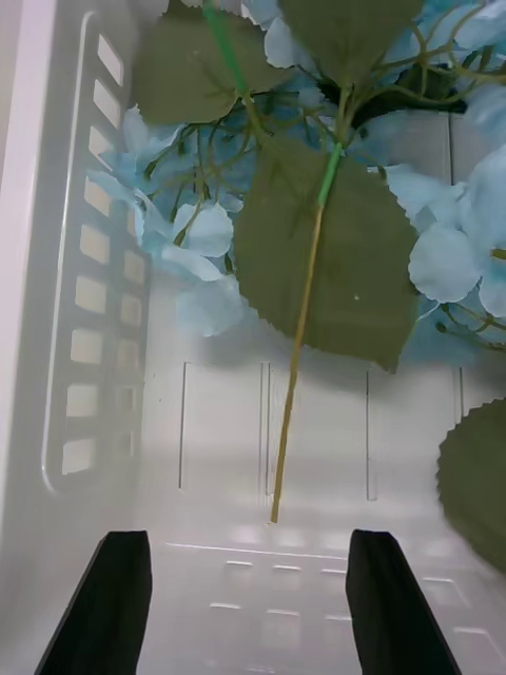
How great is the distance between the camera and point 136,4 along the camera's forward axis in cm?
24.2

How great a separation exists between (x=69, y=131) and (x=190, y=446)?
0.175 metres

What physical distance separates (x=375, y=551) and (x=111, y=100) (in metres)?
0.239

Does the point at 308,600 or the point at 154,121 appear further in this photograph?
the point at 154,121

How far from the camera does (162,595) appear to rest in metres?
0.187

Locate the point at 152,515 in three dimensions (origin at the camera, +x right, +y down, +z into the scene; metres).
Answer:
(-0.057, 0.103, 0.239)

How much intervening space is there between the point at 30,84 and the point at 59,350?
0.112m

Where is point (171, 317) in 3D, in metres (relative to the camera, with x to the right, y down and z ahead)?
(-0.050, -0.013, 0.263)

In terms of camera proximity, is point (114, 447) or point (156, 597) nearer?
point (156, 597)

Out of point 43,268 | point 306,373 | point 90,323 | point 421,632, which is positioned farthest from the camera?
point 306,373

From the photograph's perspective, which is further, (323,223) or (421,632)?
(323,223)

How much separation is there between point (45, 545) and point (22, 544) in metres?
0.013

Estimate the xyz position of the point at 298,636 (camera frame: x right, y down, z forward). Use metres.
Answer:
(0.019, 0.120, 0.164)

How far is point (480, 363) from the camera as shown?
0.227 m

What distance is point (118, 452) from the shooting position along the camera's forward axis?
22.8cm

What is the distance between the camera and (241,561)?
217mm

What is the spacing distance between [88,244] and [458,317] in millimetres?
191

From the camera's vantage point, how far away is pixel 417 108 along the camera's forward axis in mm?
246

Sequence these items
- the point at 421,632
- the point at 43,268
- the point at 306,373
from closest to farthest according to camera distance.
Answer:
the point at 421,632
the point at 43,268
the point at 306,373

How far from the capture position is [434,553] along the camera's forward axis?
215mm

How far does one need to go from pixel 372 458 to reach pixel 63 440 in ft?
0.520

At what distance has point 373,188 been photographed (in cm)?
18.4

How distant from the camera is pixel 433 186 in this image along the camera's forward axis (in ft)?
0.631
